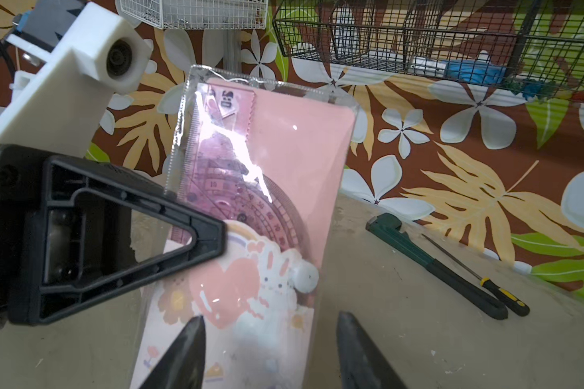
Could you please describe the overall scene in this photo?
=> A black and white gripper arm reaches in from the left over a clear packet of pink stationery with a bunny design, lying on a greyish-beige surface. To the right are a dark green-handled tool and a small yellow and black screwdriver. Behind them is a brown backdrop with a leaf and flower pattern, with wire baskets along the top.
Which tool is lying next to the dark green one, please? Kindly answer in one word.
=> Screwdriver
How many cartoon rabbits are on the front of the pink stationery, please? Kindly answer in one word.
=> One
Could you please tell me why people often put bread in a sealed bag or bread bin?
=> It helps keep the bread from drying out and going stale too quickly.
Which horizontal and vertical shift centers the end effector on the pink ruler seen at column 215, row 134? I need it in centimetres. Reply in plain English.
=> I'd say 2.7 centimeters to the left and 4.7 centimeters up.
